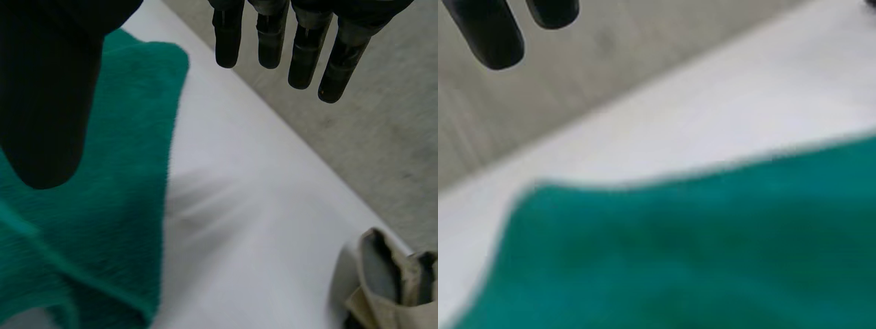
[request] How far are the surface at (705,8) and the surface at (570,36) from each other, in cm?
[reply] 20.6 cm
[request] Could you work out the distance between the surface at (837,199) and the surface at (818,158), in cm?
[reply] 5.9 cm
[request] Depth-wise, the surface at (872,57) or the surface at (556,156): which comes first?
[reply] the surface at (872,57)
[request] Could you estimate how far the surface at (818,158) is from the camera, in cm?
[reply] 37.0 cm
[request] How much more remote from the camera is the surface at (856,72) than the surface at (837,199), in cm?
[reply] 20.3 cm
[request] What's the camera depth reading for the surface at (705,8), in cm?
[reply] 83.1 cm
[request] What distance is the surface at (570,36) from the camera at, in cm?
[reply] 74.2 cm
